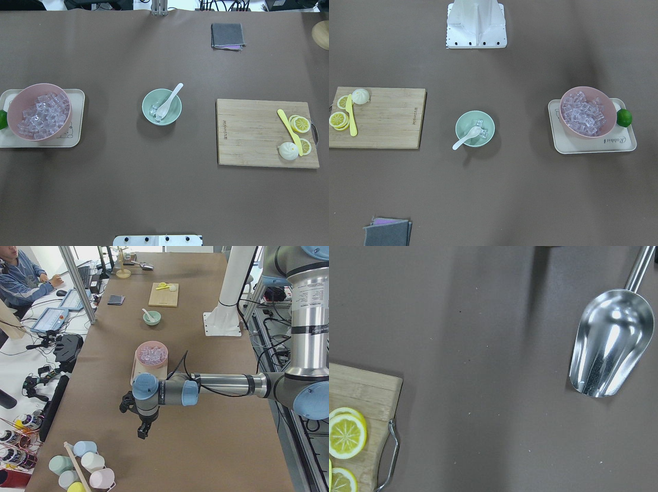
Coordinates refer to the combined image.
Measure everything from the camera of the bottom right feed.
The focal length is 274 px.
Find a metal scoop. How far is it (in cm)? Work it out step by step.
Location: (613, 343)
Opposite edges: (585, 308), (653, 331)
Span in the image = sqrt((653 - 585)**2 + (331 - 308)**2) = 72 px
Actual span ~ 9.8 cm
Distance from the camera = focal length * actual span / span in the image = 274 * 9.8 / 72 = 37.3 cm
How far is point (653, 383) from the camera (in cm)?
40.4
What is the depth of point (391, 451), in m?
0.401
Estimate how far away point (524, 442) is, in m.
0.400
